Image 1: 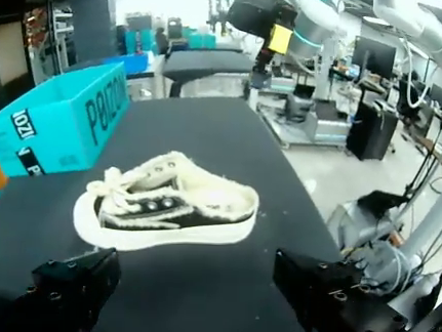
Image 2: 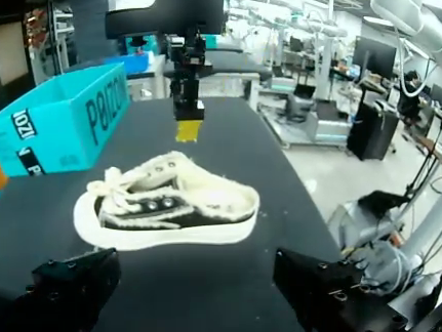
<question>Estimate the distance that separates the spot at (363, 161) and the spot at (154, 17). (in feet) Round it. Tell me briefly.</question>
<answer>Straight-line distance, the spot at (363, 161) to the spot at (154, 17): 7 feet.</answer>
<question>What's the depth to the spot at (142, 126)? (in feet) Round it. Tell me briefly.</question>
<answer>From where the picture was taken, the spot at (142, 126) is about 2 feet away.</answer>
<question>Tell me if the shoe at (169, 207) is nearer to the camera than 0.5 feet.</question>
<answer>no</answer>
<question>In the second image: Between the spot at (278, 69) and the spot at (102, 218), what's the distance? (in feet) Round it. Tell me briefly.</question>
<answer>The distance of the spot at (278, 69) from the spot at (102, 218) is about 11 feet.</answer>
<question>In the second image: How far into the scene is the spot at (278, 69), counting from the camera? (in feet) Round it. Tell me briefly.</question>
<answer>The spot at (278, 69) sits 10 feet from the camera.</answer>
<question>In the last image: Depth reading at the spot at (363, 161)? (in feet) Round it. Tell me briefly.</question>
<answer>The camera is separated from the spot at (363, 161) by 6 feet.</answer>
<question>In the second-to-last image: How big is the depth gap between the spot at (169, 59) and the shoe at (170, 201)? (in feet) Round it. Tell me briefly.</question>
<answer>Measured from the camera, the spot at (169, 59) sits behind the shoe at (170, 201) by 5 feet.</answer>
